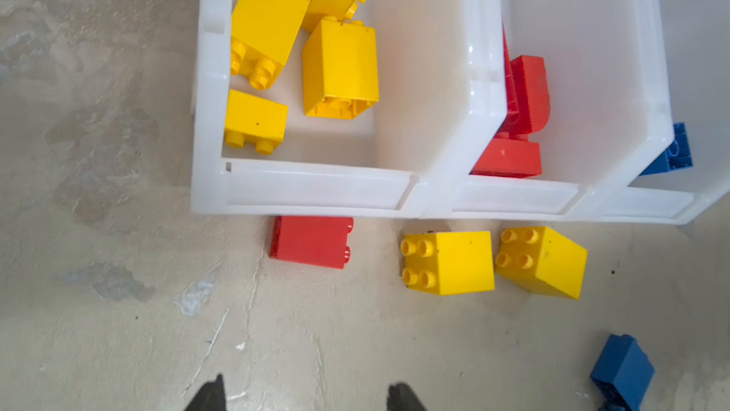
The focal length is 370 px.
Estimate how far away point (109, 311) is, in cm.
17.1
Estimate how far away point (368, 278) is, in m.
0.21
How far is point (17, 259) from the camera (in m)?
0.16
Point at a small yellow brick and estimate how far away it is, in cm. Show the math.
Pixel: (255, 122)
Edges: (250, 142), (260, 98)
Size in the image = √((260 − 250)² + (142 − 98)²) = 45 px
True size ≈ 2.2 cm
Depth = focal length × true size ÷ size in the image = 370 × 2.2 ÷ 45 = 18.1 cm
